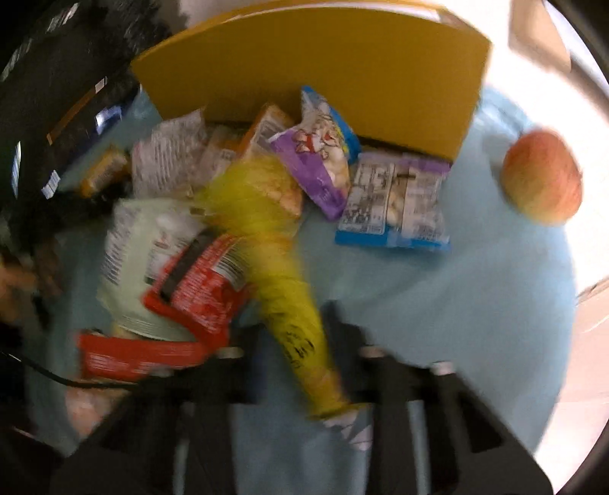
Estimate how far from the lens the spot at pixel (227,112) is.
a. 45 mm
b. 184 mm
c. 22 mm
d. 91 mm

b. 184 mm

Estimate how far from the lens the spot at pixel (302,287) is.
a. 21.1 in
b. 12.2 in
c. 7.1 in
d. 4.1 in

d. 4.1 in

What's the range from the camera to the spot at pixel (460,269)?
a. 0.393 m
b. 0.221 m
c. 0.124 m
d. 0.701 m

c. 0.124 m

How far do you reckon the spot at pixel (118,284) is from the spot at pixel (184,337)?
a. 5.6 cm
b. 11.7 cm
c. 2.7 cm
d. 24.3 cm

a. 5.6 cm

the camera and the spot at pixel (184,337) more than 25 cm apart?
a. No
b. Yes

a. No

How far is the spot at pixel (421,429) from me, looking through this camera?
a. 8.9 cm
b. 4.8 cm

a. 8.9 cm

